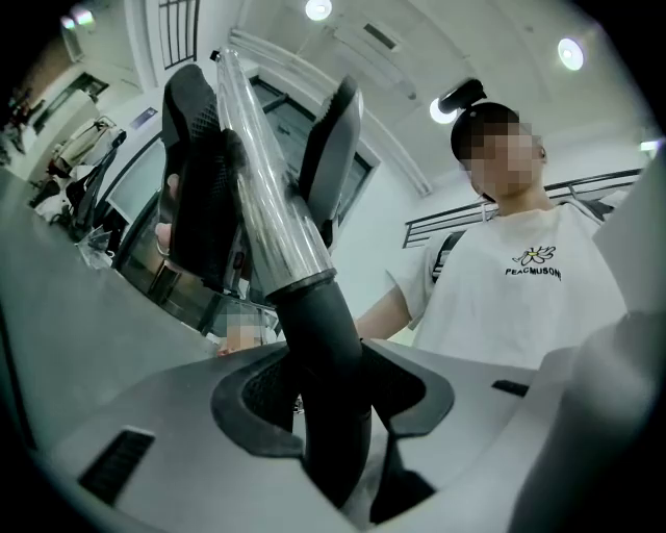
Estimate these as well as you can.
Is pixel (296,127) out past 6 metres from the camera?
No

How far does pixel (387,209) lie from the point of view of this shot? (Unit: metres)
3.144 metres

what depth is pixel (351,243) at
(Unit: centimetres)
272.3 centimetres

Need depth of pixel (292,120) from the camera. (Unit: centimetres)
263.5 centimetres

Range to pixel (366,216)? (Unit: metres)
2.895 metres

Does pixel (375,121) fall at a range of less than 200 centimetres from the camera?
No

